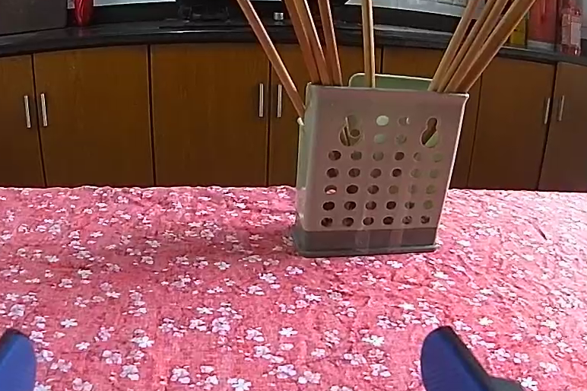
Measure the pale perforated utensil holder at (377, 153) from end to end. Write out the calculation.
Physical size ≈ 15.4 cm
Opposite edges: (373, 253), (386, 75)
Size in pixels = √((386 − 373)² + (253 − 75)²) = 178 px
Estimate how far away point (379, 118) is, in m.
0.34
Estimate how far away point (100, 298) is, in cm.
32.5
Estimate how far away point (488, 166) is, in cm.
161.8
